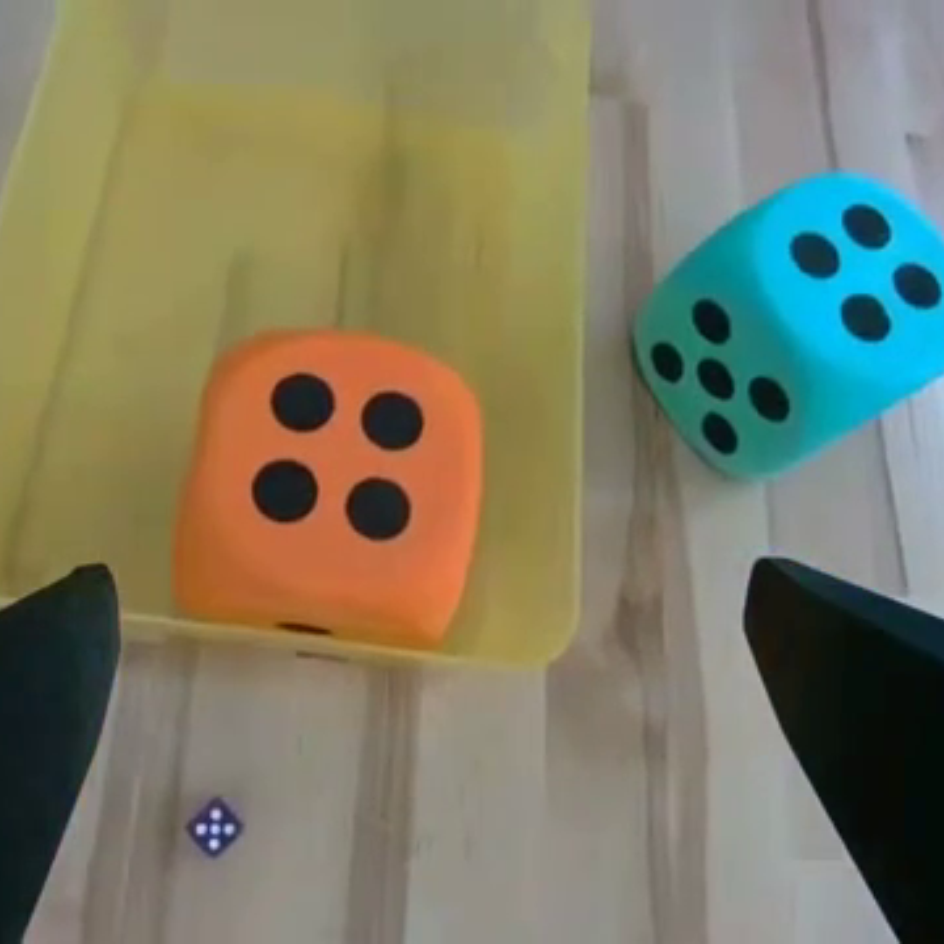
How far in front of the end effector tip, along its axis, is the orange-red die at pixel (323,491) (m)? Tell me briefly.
Still 0.115 m.
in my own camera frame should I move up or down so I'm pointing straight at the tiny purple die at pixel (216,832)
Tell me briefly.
In the picture, down.
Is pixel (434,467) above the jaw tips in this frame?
Yes.
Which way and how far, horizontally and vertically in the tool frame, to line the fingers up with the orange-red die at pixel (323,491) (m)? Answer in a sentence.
The gripper should go 0.023 m to the left and 0.029 m down.
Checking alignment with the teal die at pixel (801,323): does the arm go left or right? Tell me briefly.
Going by the photo, right.
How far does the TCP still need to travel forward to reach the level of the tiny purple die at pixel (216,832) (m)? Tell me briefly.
0.114 m from the fingertips.
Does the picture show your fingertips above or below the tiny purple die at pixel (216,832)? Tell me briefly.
In the picture, the fingertips are above the tiny purple die at pixel (216,832).
